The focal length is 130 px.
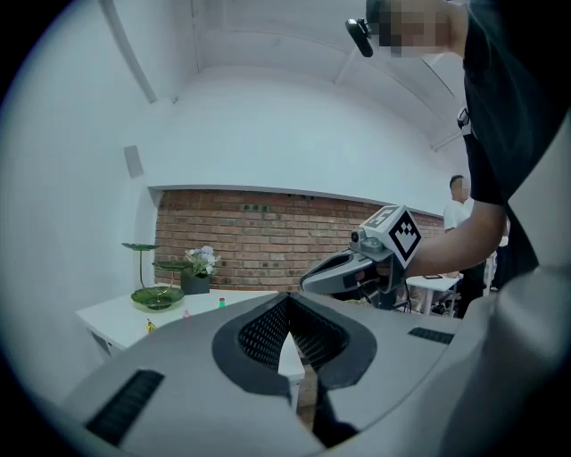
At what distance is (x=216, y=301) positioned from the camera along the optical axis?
0.57 meters

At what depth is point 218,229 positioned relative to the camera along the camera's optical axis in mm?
896

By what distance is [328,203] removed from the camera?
1.08 m

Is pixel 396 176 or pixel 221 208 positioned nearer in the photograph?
pixel 221 208

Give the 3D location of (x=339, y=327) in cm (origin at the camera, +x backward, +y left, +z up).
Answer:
(-5.5, -2.6, -4.9)

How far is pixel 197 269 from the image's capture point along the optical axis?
25.93 inches

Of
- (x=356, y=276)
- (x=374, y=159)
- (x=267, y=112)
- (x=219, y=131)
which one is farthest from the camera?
(x=374, y=159)

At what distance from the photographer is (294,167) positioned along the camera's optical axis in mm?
898

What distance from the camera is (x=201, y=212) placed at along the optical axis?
886 millimetres

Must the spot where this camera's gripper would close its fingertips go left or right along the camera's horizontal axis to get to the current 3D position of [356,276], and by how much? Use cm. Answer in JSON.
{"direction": "right", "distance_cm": 8.6}

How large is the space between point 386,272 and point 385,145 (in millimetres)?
1666

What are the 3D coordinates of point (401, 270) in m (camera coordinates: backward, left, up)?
(-0.147, -0.156, -0.059)

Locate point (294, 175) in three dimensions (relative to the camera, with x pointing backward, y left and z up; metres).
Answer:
(-0.891, -0.056, 0.360)

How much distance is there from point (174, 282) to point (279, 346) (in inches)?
43.81

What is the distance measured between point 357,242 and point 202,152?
1.07m

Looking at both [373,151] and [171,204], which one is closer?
[171,204]

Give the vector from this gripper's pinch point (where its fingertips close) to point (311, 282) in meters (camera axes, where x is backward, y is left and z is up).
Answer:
(-0.065, -0.026, -0.022)

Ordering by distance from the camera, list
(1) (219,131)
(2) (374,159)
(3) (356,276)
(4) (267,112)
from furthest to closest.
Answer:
(2) (374,159)
(4) (267,112)
(1) (219,131)
(3) (356,276)

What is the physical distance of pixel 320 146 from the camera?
3.159 ft

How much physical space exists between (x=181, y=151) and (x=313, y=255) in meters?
1.26

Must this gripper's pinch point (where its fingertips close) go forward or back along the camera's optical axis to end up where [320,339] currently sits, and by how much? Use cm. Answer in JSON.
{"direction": "back", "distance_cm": 4.5}

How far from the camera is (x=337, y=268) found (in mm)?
181

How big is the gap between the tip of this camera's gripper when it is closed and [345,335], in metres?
0.06

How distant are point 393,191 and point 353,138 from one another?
2.047ft

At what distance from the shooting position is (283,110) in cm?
94.4

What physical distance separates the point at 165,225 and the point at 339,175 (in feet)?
4.55

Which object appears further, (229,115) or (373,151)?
(373,151)
